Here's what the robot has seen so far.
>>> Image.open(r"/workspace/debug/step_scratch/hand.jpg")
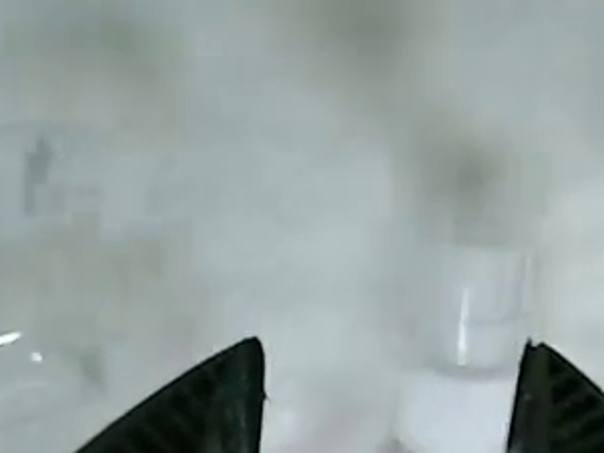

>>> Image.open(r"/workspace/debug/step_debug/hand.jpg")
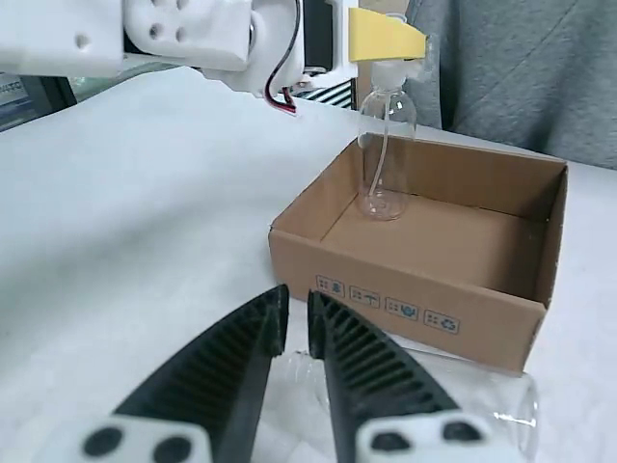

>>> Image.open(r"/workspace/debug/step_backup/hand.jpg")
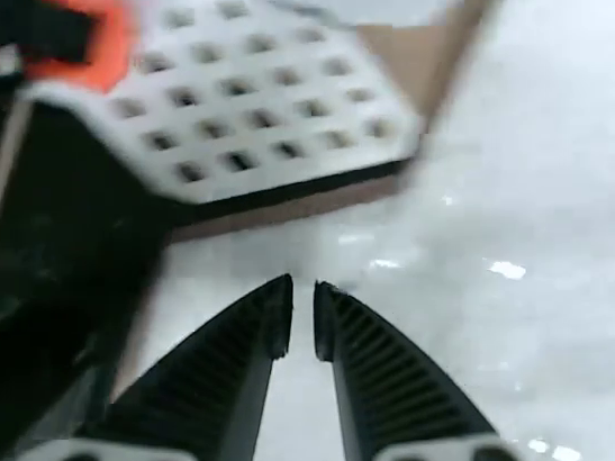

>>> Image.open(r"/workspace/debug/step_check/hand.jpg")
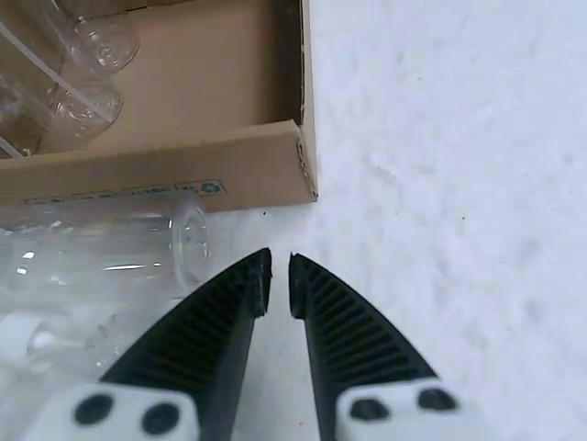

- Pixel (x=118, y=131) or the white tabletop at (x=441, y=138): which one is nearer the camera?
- The white tabletop at (x=441, y=138).
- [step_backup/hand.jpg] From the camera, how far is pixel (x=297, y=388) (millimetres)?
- 160 millimetres.
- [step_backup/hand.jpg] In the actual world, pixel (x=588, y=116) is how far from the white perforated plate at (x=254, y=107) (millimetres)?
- 96 millimetres.
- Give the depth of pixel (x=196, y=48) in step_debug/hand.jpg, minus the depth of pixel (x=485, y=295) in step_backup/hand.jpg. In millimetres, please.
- 34 millimetres.
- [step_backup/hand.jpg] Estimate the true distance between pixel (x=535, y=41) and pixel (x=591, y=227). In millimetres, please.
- 56 millimetres.
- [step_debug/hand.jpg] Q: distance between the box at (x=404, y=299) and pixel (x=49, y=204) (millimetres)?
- 380 millimetres.
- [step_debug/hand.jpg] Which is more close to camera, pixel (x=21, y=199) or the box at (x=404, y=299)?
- The box at (x=404, y=299).
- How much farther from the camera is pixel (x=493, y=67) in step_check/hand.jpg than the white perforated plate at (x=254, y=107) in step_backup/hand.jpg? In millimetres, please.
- 81 millimetres.
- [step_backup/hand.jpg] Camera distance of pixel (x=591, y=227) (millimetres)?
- 147 millimetres.
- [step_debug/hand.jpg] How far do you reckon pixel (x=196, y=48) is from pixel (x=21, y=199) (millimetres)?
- 382 millimetres.
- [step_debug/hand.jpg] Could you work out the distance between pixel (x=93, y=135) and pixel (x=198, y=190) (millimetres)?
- 225 millimetres.
